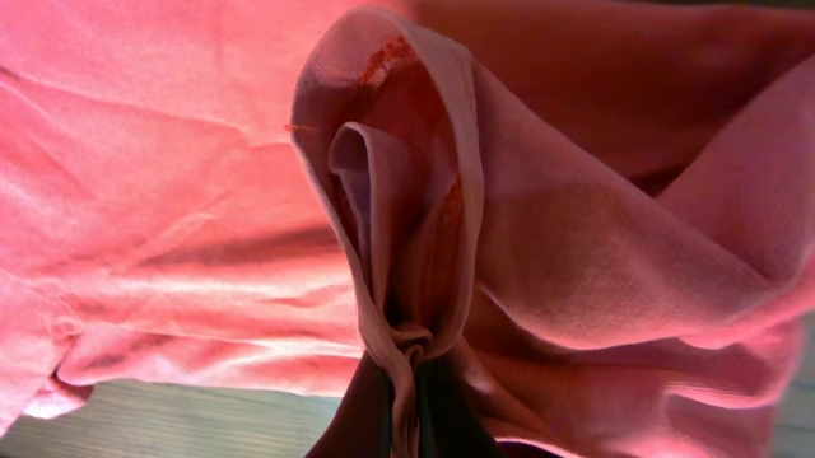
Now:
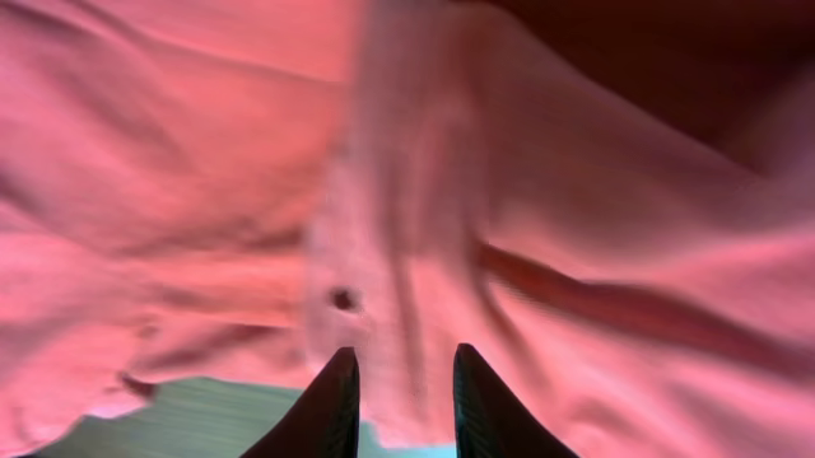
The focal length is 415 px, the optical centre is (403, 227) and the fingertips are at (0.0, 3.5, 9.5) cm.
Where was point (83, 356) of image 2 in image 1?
[12, 363]
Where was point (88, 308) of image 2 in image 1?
[11, 320]
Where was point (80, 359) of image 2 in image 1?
[10, 365]
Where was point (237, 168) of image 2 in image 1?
[127, 194]
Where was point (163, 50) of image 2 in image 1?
[52, 94]
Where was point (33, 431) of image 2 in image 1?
out of view
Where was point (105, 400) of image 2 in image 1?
[41, 401]
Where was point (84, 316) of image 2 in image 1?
[8, 327]
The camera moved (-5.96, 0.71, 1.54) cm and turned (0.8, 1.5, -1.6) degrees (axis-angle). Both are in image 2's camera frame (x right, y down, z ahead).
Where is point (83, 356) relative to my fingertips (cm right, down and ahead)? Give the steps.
In image 1: (12, 363)
Lens distortion: small
Corrected for the turn = (12, 363) rotated by (-0.8, -1.5, 1.6) degrees = (-15, 362)
Shift in x = -15 - 83 = -98 px
Pixels from centre = -15 - 403 = -418 px
Depth = (focal length * move right - pixels from centre * move ahead) / shift = (415 * (-5.96) - (-418) * 1.54) / (-98) = (-2473.4 - (-643.72)) / (-98) = -1829.68 / (-98) = 18.7 cm
Right of the camera ~ -14.6 cm
Down from the camera ~ 5.9 cm
From the fingertips = (right, down, depth) - fingertips = (-14.6, 5.9, 18.7) - (0.0, 3.5, 9.5) = (-14.6, 2.4, 9.2) cm
Between the fingers? no
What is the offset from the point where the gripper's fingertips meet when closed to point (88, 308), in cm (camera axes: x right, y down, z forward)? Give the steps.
In image 1: (11, 320)
Lens distortion: small
Corrected for the turn = (11, 320) rotated by (-0.8, -1.5, 1.6) degrees = (-14, 317)
Shift in x = -14 - 88 = -102 px
Pixels from centre = -14 - 403 = -417 px
Depth = (focal length * move right - pixels from centre * move ahead) / shift = (415 * (-5.96) - (-417) * 1.54) / (-102) = (-2473.4 - (-642.18)) / (-102) = -1831.22 / (-102) = 18.0 cm
Right of the camera ~ -13.9 cm
Down from the camera ~ 3.6 cm
From the fingertips = (right, down, depth) - fingertips = (-13.9, 3.6, 18.0) - (0.0, 3.5, 9.5) = (-13.9, 0.1, 8.5) cm
Between the fingers? no
